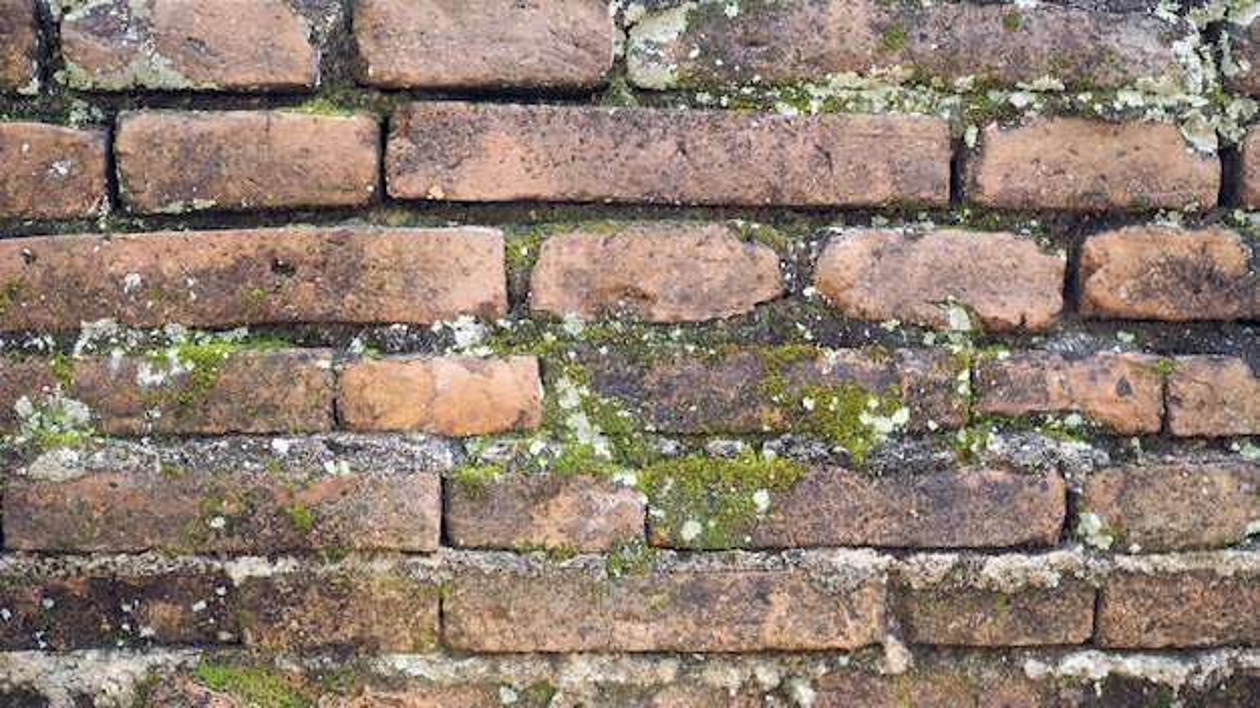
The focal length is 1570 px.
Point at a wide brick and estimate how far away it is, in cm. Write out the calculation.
Location: (663, 155)
Edges: (389, 151), (949, 163)
Size in pixels = √((949 - 389)² + (163 - 151)²) = 560 px
Physical size ≈ 26.0 cm
Distance = focal length · physical size / size in pixels = 1570 · 26.0 / 560 = 72.9 cm
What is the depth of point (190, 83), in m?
0.722
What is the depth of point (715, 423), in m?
0.732
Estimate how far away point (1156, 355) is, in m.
0.748
